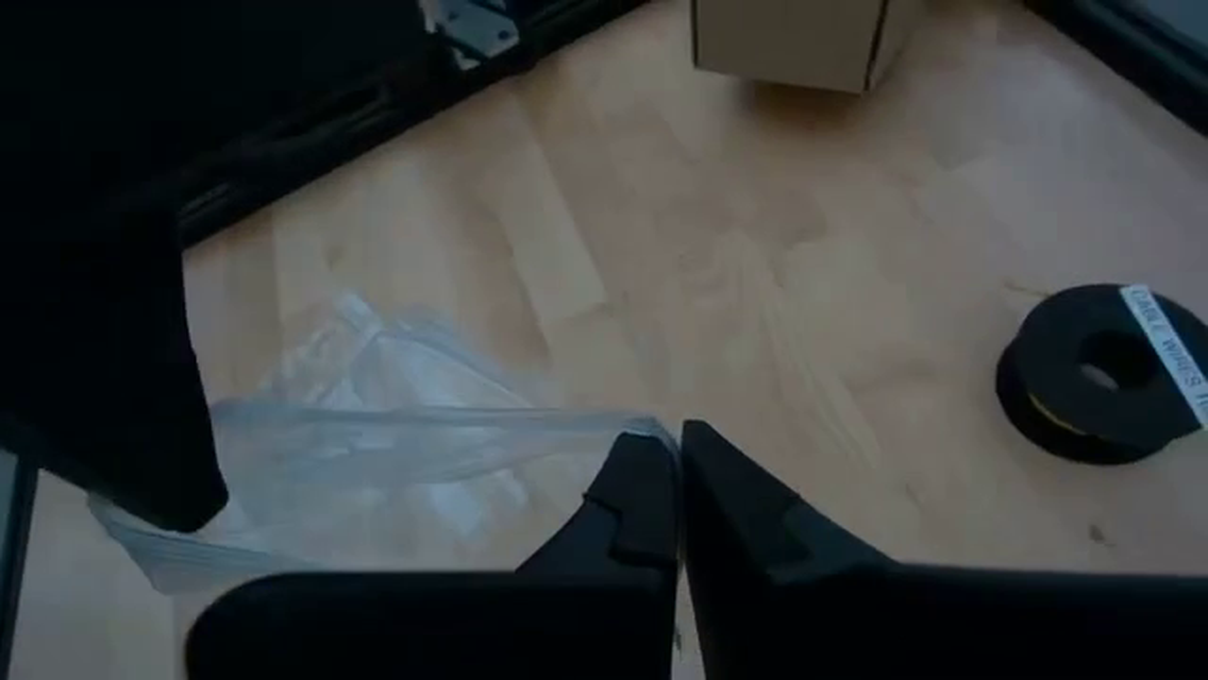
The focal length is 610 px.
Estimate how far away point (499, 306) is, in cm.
37.0
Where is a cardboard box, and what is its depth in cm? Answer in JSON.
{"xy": [816, 44], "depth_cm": 30.9}
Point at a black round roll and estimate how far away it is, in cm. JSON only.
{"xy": [1091, 397], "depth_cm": 23.4}
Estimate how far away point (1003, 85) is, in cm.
34.3
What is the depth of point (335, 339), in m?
0.392
